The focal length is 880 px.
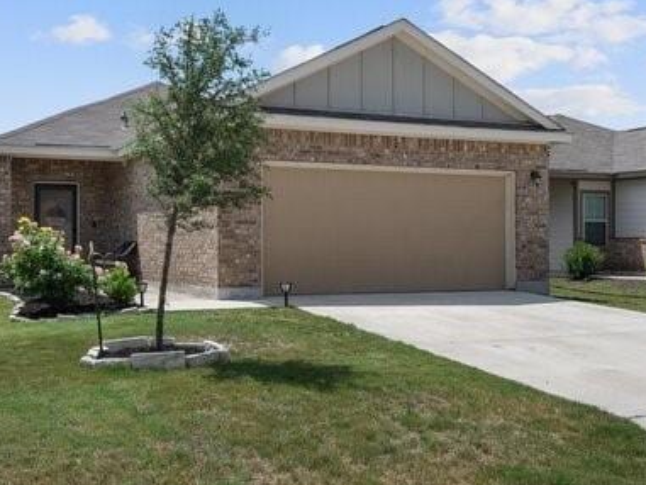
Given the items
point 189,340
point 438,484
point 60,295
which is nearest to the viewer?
point 438,484

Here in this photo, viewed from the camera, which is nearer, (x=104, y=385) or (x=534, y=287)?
(x=104, y=385)

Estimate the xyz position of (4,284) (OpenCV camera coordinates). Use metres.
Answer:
(-6.23, 0.81, 17.09)

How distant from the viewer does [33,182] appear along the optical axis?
61.0 feet

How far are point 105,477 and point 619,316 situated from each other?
33.7ft

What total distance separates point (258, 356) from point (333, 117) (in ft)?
22.8

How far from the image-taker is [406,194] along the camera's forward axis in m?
16.4

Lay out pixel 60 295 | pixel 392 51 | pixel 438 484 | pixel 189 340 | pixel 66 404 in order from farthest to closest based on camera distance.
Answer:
pixel 392 51
pixel 60 295
pixel 189 340
pixel 66 404
pixel 438 484

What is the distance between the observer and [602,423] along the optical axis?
23.5ft

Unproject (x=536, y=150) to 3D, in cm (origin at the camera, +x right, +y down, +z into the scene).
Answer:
(423, -183, 1748)

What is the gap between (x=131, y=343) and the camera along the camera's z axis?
30.8 feet

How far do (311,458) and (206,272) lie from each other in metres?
9.41

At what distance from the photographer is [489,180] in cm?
1721

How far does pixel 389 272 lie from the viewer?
16.3 metres

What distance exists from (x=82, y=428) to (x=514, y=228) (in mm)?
12255

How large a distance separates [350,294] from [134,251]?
5048 millimetres

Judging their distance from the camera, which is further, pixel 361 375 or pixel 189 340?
pixel 189 340

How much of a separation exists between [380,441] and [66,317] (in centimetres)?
726

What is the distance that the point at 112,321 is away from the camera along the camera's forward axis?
1178 centimetres

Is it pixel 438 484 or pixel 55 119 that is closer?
pixel 438 484

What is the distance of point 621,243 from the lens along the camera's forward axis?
85.8 ft

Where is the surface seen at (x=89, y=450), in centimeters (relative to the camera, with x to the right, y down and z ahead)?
(-160, 142, 598)

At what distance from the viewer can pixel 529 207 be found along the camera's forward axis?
17.4 m
